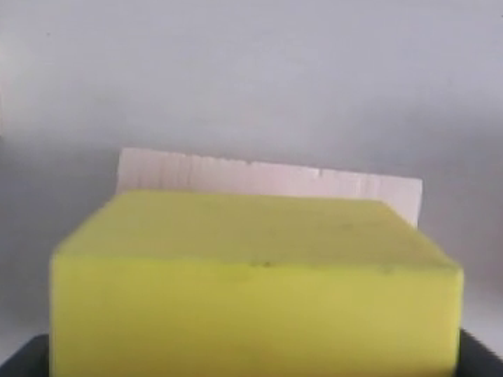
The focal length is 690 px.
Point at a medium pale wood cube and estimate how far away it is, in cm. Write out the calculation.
Pixel: (145, 168)
Endpoints: (120, 168), (420, 202)
Size in pixels = sqrt((420 - 120)^2 + (202 - 168)^2) = 302 px
True size: about 7.8 cm
Depth = focal length * true size / size in pixels = 690 * 7.8 / 302 = 17.8 cm
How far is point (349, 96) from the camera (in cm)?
25.6
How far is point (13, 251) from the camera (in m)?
0.270
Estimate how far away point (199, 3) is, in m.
0.259
